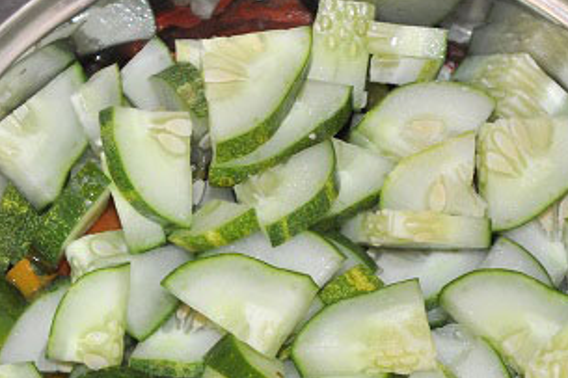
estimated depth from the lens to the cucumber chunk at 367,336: 53.6 centimeters
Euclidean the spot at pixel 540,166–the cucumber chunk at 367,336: 7.0 centimeters
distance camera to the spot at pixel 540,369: 54.3 centimeters
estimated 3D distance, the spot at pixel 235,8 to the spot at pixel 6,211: 8.6 centimeters
